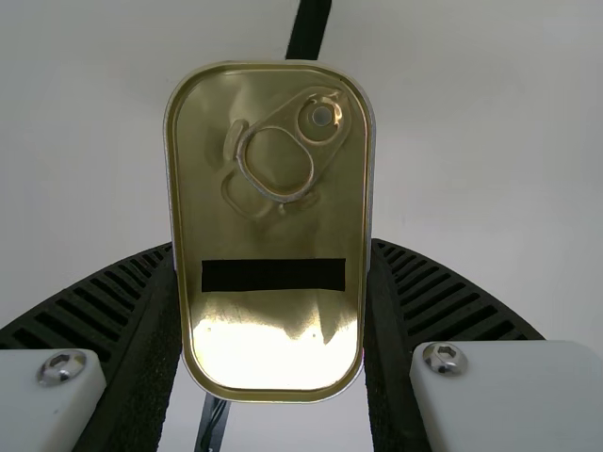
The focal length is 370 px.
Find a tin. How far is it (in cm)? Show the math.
Position in the image: (274, 231)
Endpoints: (268, 63), (268, 402)
Apparent size = 402 - 63 = 339 px
Physical size ~ 9.3 cm
Distance = focal length * physical size / apparent size = 370 * 9.3 / 339 = 10.2 cm
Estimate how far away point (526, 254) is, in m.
0.25
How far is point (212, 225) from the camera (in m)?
0.10
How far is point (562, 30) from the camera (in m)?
0.23
